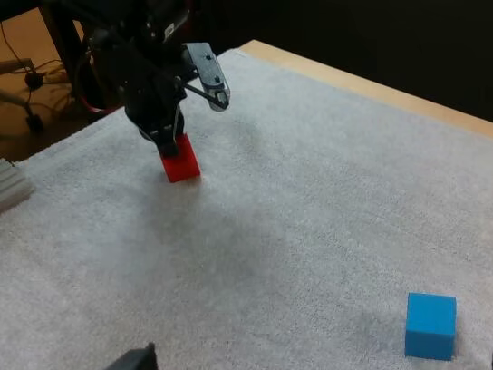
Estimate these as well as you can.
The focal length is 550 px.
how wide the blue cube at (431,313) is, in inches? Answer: 1.5 inches
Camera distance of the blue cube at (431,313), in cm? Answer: 46.9 centimeters
